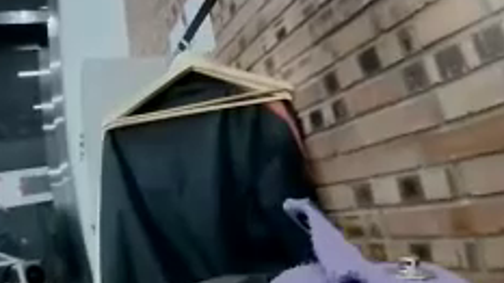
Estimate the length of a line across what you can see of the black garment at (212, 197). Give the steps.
Actual size ≈ 46.1 cm
Edge pixels: (103, 217), (310, 180)
Size in the image = √((310 − 103)² + (217 − 180)²) = 210 px
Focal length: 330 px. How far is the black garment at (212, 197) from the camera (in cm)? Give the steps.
Depth = focal length × actual size ÷ size in the image = 330 × 46.1 ÷ 210 = 72.4 cm
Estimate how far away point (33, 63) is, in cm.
218.8
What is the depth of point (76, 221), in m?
1.93
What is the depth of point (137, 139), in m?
0.72
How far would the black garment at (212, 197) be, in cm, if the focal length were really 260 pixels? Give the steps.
Depth = focal length × actual size ÷ size in the image = 260 × 46.1 ÷ 210 = 57.1 cm
